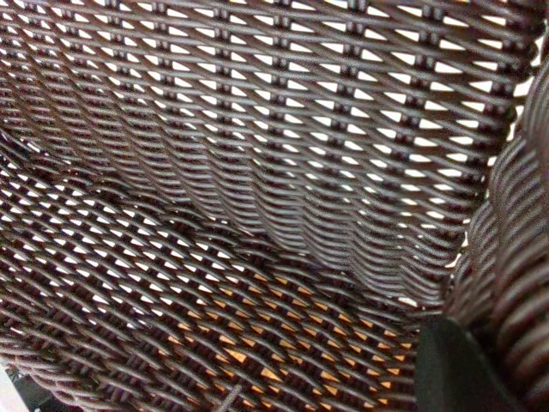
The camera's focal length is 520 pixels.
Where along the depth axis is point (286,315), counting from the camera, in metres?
0.211 metres
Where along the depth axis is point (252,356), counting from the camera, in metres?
0.198 metres
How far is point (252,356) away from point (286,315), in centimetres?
2.3 centimetres
